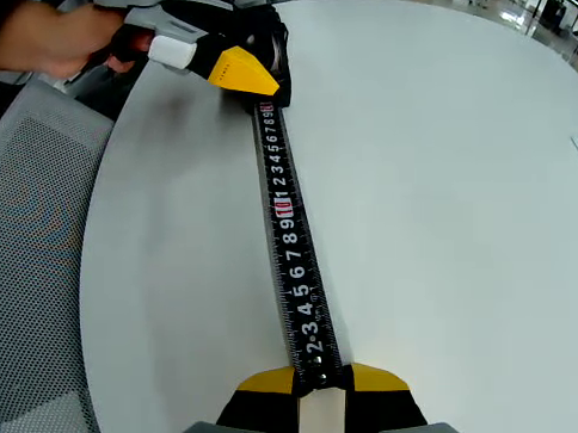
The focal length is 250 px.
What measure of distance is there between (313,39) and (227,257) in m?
0.267

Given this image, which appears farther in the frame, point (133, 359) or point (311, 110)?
point (311, 110)

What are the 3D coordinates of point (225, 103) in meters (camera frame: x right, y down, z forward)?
(-0.063, -0.108, 0.219)

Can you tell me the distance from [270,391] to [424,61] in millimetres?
318

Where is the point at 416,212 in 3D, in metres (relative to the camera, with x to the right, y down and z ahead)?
(0.079, -0.003, 0.145)

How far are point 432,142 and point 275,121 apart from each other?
0.120 metres

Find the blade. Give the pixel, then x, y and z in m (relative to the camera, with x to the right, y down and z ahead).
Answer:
(291, 247), at (0.001, 0.015, 0.124)

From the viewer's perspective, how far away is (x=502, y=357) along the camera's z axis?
3.72 inches

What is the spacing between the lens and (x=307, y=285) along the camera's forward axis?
0.373 ft

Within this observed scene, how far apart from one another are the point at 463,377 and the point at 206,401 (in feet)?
0.509

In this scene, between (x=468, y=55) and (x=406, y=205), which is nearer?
(x=406, y=205)

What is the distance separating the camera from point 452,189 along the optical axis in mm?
147

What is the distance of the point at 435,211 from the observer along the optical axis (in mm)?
143

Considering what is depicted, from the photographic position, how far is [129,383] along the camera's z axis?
12.7 cm

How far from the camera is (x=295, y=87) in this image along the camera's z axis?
0.212 m

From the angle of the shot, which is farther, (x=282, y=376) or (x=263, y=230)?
(x=263, y=230)

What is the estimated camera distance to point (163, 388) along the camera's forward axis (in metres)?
0.123

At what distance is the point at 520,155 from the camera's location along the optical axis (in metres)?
0.150
